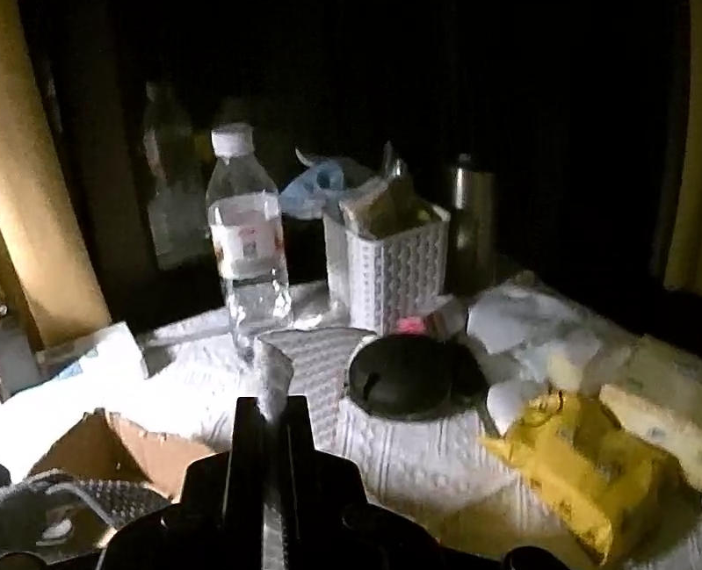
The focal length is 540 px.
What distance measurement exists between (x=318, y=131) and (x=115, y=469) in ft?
1.30

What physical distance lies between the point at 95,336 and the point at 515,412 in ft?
1.33

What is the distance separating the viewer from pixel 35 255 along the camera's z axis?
16.31 inches

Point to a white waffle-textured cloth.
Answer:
[273, 565]

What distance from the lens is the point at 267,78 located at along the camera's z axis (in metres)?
0.54

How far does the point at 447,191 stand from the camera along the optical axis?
0.56 meters

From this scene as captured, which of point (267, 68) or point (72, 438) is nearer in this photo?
point (72, 438)

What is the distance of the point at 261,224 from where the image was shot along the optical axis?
1.422ft

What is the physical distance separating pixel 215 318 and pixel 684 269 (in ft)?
2.19

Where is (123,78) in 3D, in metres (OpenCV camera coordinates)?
(-0.216, -0.202, 0.465)

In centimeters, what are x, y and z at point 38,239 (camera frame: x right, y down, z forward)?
(-26.6, -3.8, 40.7)

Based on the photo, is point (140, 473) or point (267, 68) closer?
point (140, 473)

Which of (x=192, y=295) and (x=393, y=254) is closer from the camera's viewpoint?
(x=393, y=254)

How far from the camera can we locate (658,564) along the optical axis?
309mm

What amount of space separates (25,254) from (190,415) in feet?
0.67

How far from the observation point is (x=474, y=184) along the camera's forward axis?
21.09 inches

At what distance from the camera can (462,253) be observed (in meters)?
0.57

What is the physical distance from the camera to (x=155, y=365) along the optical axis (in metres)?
0.51
